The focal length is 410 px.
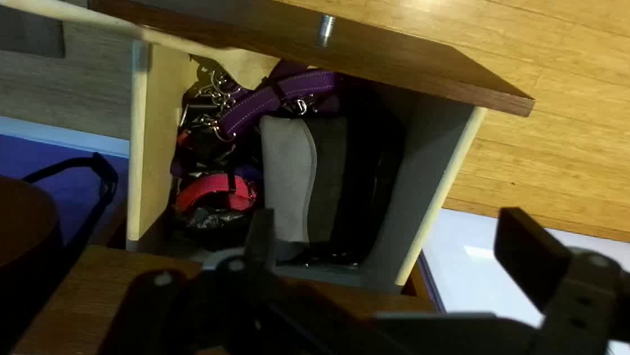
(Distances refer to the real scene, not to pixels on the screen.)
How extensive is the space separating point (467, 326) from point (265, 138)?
40.0 cm

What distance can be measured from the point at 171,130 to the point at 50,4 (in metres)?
0.215

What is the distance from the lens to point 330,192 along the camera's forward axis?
20.00 inches

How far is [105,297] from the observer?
13.52 inches

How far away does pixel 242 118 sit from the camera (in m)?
0.480

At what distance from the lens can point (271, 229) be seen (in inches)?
5.53

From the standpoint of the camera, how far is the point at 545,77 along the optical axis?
1.250m

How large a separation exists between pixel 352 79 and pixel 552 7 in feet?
3.172

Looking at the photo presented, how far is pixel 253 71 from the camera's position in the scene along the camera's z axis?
1.508 ft

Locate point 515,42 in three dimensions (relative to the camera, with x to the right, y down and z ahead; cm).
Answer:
(58.1, -39.1, 120.3)

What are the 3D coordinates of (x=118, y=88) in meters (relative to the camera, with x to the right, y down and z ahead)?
(-0.663, -0.299, 1.375)

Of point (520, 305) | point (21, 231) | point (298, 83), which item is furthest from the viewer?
point (520, 305)

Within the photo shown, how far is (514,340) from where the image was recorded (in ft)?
0.291

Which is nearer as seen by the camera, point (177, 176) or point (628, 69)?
point (177, 176)

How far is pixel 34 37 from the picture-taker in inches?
49.55

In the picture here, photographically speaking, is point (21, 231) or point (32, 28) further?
point (32, 28)

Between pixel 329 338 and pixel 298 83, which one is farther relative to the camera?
pixel 298 83

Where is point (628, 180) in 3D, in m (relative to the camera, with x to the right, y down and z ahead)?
(1.088, 0.011, 1.449)

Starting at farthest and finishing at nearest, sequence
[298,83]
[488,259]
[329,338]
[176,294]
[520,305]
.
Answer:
1. [488,259]
2. [520,305]
3. [298,83]
4. [176,294]
5. [329,338]

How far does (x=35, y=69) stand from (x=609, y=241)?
2.167 m

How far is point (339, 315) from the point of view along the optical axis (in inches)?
3.47

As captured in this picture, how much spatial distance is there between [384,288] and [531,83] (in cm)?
106.2

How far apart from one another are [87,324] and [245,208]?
0.237m
